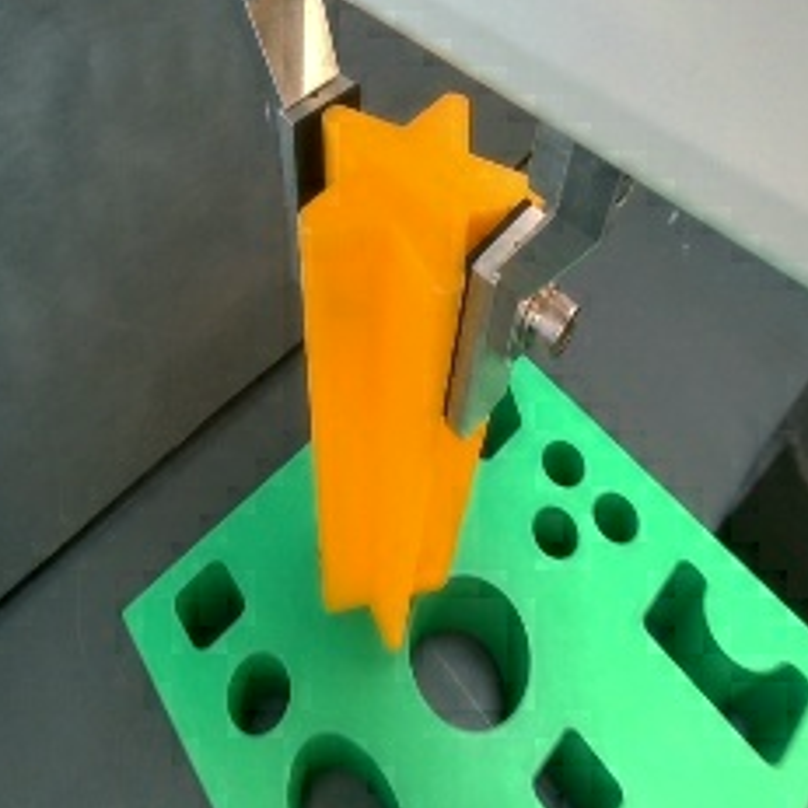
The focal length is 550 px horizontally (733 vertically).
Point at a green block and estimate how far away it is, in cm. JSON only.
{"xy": [662, 722], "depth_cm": 22.2}
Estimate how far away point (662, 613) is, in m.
0.276
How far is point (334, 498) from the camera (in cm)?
17.4
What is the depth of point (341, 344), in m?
0.136
